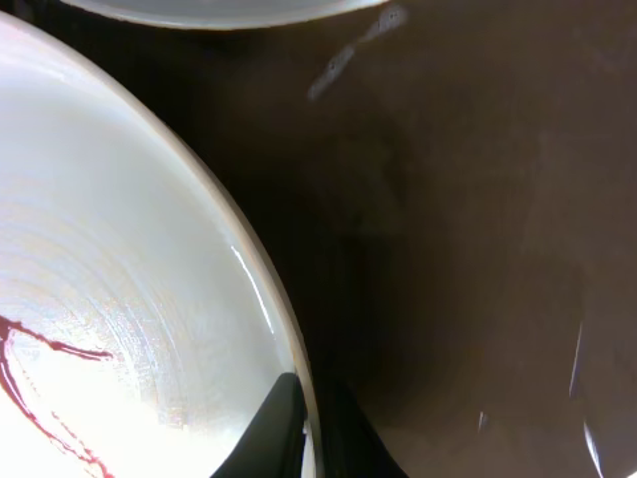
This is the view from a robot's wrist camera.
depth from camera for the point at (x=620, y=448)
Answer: around 90mm
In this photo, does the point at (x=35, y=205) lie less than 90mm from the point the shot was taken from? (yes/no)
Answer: no
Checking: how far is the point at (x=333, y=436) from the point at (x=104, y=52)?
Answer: around 99mm
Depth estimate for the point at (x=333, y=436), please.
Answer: around 66mm
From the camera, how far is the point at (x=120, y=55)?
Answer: around 100mm
